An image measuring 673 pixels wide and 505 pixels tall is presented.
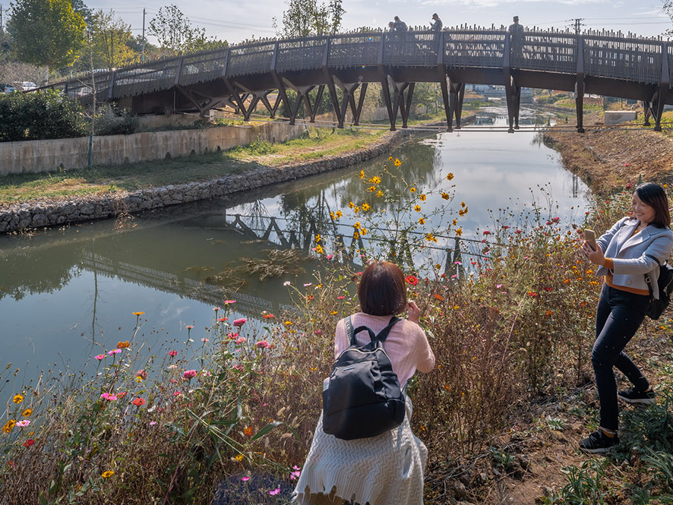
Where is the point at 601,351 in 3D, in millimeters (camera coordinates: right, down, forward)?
(1733, 617, 3631)

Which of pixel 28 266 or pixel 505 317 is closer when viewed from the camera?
pixel 505 317

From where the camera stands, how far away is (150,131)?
2374cm

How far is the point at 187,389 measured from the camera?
3824mm

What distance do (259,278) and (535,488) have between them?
8.73m

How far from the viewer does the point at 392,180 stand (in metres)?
22.2

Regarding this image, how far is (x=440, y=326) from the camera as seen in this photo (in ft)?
15.7

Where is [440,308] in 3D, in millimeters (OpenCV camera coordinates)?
(948, 471, 5034)

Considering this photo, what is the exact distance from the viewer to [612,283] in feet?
11.7

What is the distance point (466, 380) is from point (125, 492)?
8.07 ft

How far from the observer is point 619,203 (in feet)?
34.1

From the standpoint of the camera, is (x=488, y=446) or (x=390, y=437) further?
(x=488, y=446)

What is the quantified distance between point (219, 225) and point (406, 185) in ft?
25.0

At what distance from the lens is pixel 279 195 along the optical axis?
873 inches

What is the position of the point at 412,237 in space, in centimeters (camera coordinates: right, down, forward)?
(111, -27, 786)

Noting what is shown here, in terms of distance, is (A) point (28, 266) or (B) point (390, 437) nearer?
(B) point (390, 437)

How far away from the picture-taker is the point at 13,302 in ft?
35.5

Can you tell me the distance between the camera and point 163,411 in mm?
3636

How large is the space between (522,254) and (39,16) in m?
52.3

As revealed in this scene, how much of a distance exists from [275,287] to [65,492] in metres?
8.28

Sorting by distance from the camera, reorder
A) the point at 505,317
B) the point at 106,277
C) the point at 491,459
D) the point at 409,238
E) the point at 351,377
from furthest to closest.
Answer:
1. the point at 106,277
2. the point at 409,238
3. the point at 505,317
4. the point at 491,459
5. the point at 351,377

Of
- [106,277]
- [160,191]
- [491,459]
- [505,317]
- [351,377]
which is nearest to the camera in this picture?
[351,377]

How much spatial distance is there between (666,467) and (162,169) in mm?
21674
